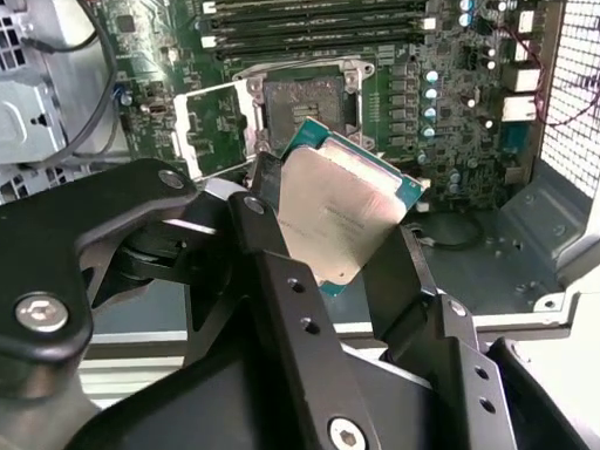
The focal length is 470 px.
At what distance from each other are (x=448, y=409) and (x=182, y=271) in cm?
6.2

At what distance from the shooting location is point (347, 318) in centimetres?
26.8

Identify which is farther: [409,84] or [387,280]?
[409,84]

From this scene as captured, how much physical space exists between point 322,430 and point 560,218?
0.266 meters

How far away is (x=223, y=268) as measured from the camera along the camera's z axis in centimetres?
10.7

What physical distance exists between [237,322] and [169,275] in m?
0.023

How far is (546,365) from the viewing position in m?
0.266

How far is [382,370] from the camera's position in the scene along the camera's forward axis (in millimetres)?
88

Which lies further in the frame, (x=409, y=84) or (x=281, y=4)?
(x=409, y=84)

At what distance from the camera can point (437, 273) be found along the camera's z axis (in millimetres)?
314

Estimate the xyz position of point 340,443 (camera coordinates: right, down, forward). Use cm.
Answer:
(0.5, 2.9, 6.0)

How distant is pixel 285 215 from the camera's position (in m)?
0.148

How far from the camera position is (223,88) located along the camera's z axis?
349mm

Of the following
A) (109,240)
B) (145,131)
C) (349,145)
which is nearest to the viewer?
(109,240)

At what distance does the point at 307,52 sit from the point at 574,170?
192 mm

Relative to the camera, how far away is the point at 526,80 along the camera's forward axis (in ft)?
1.026

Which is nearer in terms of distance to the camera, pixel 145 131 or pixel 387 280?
pixel 387 280

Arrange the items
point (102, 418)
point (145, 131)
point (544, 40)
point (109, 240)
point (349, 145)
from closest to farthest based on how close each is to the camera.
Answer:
point (102, 418) → point (109, 240) → point (349, 145) → point (544, 40) → point (145, 131)

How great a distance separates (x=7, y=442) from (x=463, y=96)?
0.349 meters

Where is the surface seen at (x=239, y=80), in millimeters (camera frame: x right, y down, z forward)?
(-44, -106, 344)

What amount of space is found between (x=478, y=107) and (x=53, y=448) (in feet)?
1.163

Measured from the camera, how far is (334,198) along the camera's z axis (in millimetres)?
145

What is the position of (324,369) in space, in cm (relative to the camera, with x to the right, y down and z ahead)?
(0.4, 2.2, 7.1)
